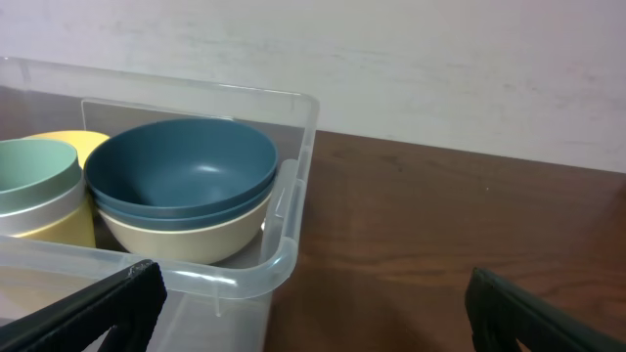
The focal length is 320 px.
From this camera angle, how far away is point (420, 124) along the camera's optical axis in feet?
1.896

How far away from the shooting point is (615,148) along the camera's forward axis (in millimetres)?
556

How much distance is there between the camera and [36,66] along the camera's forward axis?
0.368m

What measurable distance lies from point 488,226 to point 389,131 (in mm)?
249

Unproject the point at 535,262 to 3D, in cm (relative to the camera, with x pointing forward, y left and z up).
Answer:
(35.7, -25.6, -10.0)

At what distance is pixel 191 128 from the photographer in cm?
34.9

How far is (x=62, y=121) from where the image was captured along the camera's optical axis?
0.402 m

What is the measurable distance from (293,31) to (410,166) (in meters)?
0.296

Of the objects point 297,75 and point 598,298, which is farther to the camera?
point 297,75

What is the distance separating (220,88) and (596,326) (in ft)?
1.449

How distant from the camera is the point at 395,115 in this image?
0.576 m

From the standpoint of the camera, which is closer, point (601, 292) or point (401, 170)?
point (601, 292)

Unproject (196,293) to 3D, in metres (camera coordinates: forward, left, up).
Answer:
(0.132, 0.048, -0.050)

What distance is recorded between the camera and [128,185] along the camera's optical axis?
1.024 ft

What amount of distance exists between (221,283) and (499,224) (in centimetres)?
40.2

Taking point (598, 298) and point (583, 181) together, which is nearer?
point (598, 298)

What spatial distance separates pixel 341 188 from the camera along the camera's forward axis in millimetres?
460

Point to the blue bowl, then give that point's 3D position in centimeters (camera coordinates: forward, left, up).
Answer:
[181, 172], at (35.5, 14.4, 0.2)
